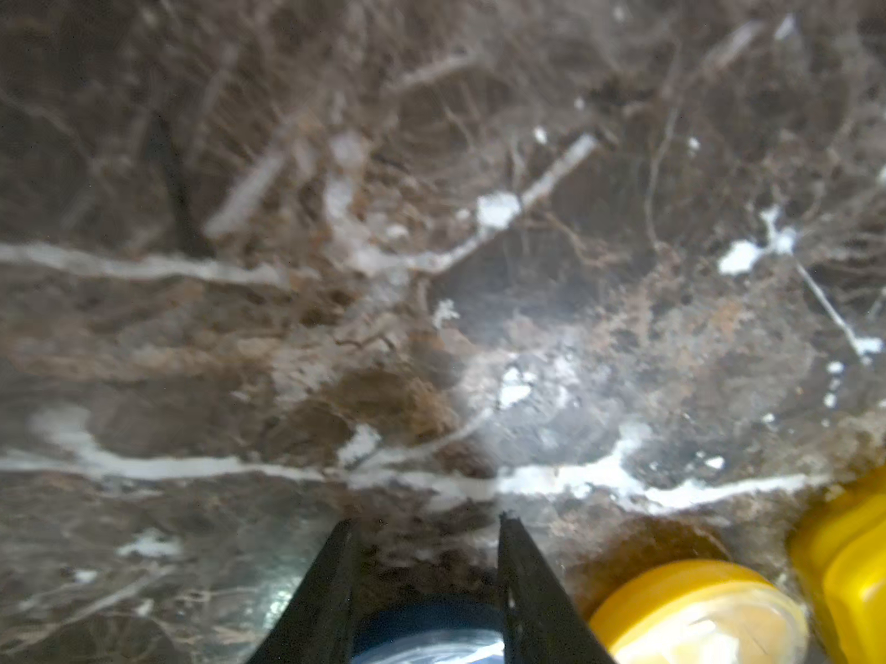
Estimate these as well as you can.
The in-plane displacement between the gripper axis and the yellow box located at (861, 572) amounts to 13.0 centimetres to the right and 2.2 centimetres down.
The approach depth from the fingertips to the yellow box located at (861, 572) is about 0.6 centimetres.
